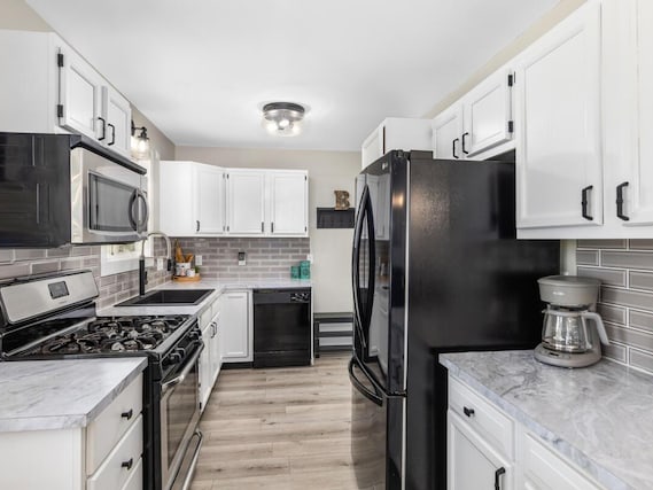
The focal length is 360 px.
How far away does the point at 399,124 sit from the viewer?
2.43 meters

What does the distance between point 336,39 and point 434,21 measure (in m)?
0.52

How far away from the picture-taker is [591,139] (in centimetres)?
119

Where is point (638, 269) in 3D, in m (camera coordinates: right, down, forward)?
(1.15, 0.09, 1.35)

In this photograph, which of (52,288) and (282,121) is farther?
(282,121)

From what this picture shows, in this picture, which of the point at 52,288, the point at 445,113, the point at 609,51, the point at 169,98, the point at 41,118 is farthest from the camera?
the point at 169,98

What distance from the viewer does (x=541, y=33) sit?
1.88m

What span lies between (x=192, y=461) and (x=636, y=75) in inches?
101

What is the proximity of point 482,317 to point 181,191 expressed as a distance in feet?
10.4

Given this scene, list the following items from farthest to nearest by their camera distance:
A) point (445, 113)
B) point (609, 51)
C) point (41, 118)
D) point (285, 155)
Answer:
point (285, 155) → point (445, 113) → point (41, 118) → point (609, 51)

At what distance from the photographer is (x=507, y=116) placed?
63.7 inches

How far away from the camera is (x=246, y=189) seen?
159 inches

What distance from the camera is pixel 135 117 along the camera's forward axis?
10.1ft

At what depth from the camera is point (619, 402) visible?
1099mm

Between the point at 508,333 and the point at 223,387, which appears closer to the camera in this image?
the point at 508,333

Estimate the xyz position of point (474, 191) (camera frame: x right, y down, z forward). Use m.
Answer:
(0.65, -0.24, 1.59)

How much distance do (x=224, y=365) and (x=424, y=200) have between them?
308 cm

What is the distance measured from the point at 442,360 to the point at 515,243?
61 centimetres

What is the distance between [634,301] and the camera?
4.49 ft

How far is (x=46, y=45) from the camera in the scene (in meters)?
1.37

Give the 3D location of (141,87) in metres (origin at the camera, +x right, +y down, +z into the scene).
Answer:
(-1.37, -1.17, 2.66)

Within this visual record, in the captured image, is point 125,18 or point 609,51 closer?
point 609,51

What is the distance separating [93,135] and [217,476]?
1.96 metres
